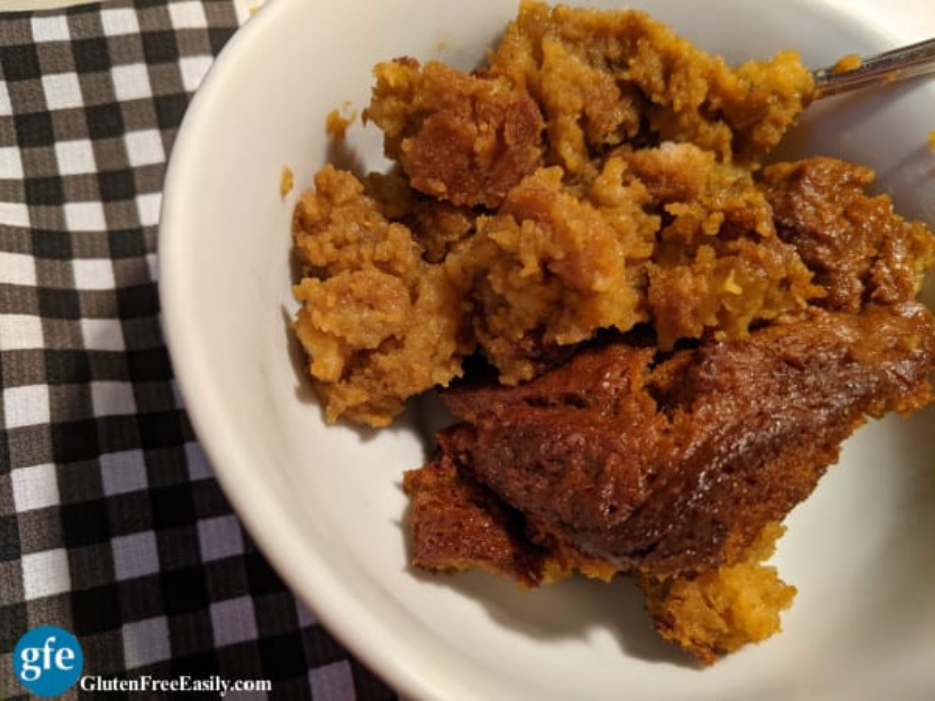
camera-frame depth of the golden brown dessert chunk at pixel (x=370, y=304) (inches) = 8.6
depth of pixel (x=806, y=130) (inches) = 10.0
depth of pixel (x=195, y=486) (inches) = 10.0
